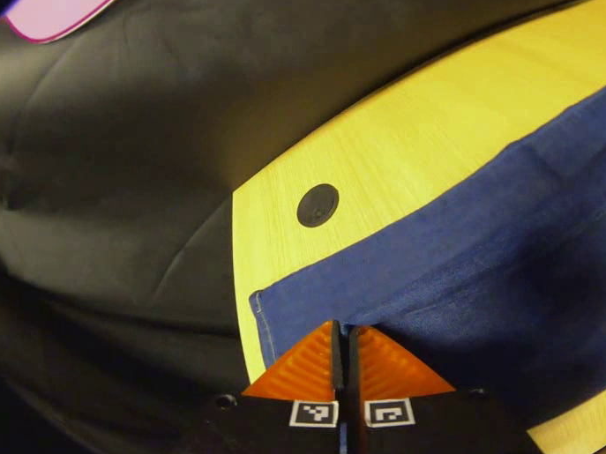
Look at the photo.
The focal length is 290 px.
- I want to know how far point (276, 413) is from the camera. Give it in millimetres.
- 63mm
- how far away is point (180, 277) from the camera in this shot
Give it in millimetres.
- 530mm
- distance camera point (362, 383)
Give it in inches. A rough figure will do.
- 3in
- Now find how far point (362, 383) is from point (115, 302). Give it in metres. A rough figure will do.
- 0.63m
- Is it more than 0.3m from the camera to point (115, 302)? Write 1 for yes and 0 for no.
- 1
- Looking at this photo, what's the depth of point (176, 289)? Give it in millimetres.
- 551mm
